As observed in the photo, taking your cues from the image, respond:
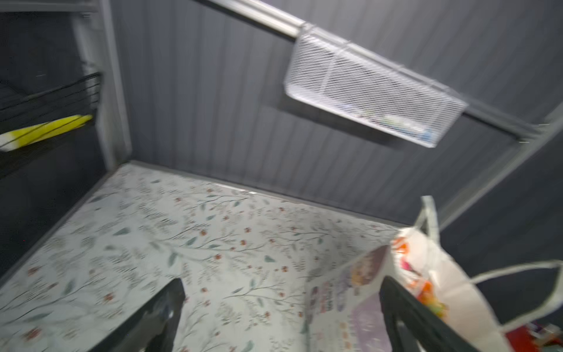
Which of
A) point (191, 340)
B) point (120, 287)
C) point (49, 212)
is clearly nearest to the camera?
point (191, 340)

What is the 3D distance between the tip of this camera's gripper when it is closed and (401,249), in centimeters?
35.7

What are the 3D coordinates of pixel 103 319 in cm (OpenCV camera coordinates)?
(-30.7, 23.0, 34.0)

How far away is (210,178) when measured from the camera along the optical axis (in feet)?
2.168

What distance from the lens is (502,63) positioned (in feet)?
1.621

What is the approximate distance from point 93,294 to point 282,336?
14.17 inches

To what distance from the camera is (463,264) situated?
2.371 ft

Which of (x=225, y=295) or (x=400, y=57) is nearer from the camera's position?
(x=225, y=295)

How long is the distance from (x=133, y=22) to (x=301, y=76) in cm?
39.3

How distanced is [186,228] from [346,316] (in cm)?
40.6

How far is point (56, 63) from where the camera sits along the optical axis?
0.380m

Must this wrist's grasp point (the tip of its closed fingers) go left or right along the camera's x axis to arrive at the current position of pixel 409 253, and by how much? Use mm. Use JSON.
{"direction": "right", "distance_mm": 236}

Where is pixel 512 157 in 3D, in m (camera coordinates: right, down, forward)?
(0.749, -0.057, 0.640)

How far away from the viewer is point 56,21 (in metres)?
0.364

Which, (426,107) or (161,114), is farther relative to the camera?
(161,114)

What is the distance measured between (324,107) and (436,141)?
0.987 feet

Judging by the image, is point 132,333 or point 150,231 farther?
point 150,231

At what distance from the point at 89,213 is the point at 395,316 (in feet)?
2.038

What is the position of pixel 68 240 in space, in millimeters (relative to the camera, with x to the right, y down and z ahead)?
(-442, 123, 408)

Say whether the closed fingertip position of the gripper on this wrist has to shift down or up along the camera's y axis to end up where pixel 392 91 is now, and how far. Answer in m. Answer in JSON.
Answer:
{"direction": "up", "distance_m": 0.225}

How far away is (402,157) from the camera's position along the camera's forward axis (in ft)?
2.158

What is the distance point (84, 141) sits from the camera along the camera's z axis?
0.484 metres

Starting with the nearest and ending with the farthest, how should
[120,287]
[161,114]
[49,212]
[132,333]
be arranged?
[132,333]
[120,287]
[49,212]
[161,114]

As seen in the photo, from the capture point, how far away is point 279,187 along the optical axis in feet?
2.389

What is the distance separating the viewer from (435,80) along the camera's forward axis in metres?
0.512

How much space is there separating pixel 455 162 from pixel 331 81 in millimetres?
579

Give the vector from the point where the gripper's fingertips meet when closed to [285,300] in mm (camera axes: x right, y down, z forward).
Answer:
(9, 214, 357)
